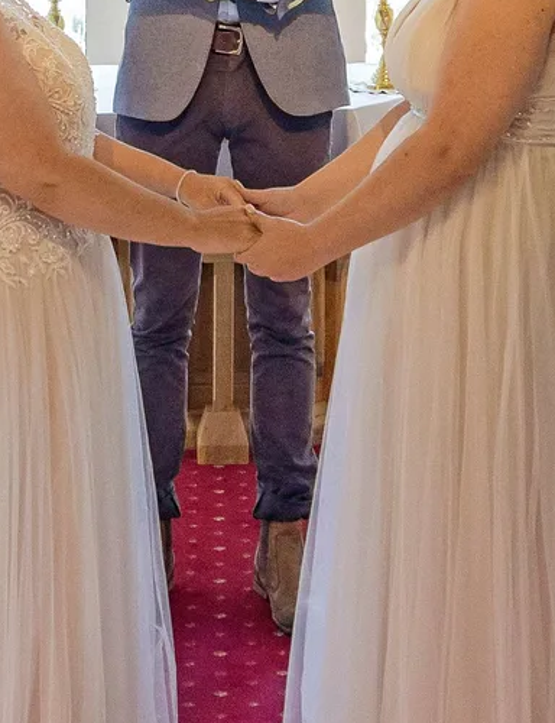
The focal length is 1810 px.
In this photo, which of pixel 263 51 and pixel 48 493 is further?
pixel 263 51

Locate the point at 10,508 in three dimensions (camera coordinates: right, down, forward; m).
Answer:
(-0.36, 0.20, 2.44)

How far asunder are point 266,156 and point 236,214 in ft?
2.06

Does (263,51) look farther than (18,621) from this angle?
Yes

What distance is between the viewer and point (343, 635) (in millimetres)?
2574

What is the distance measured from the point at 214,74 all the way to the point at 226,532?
4.02 ft

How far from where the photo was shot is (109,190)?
2.50 m

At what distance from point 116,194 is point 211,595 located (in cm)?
136

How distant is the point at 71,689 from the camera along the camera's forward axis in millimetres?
2470

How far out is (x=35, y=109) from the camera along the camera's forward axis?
241cm

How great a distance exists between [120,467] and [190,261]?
0.76 meters

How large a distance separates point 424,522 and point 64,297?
60 centimetres

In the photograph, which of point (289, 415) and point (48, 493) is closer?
point (48, 493)

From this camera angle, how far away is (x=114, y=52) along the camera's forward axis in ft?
20.8

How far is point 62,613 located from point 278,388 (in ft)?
3.26

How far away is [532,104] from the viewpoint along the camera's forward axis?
2.37m

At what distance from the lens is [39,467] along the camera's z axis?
8.14 ft

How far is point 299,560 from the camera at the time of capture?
11.2 ft

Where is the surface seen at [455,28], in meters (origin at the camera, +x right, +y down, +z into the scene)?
(0.23, -0.43, 2.31)

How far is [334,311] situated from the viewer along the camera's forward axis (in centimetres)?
509

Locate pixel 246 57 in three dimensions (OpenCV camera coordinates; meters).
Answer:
(-0.06, -0.56, 3.29)
